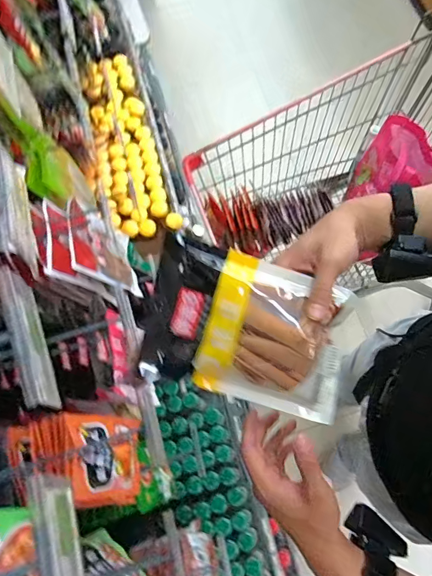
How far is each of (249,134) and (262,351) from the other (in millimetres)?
767

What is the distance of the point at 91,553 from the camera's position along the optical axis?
0.539 metres

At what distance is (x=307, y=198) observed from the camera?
114.6 cm

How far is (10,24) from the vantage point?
0.687 m

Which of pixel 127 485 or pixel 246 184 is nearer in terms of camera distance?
pixel 127 485

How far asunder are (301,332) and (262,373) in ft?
0.182

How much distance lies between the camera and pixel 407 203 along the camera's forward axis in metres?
0.402

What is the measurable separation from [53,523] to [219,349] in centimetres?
18.4

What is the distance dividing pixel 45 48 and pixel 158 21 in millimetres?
1685

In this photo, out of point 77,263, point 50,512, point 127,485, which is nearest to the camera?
point 50,512

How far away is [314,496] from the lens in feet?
1.147

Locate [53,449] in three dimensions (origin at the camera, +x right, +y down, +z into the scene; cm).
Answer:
(-19.8, 20.8, 53.1)

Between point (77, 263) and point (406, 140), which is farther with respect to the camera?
point (406, 140)

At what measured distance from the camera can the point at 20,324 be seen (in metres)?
0.310

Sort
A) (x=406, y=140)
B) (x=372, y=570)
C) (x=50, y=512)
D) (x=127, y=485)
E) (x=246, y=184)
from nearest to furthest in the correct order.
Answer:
(x=50, y=512), (x=372, y=570), (x=127, y=485), (x=406, y=140), (x=246, y=184)

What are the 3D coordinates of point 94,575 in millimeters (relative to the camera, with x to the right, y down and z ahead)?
(-149, 365, 503)

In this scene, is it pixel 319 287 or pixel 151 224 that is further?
pixel 151 224

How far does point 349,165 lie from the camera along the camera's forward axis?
1.220m

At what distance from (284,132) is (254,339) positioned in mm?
796

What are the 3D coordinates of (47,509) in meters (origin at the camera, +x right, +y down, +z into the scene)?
(-0.103, 0.141, 0.261)

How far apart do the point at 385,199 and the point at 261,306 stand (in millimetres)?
173

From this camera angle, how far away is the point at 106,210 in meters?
1.267

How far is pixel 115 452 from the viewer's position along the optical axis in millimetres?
610
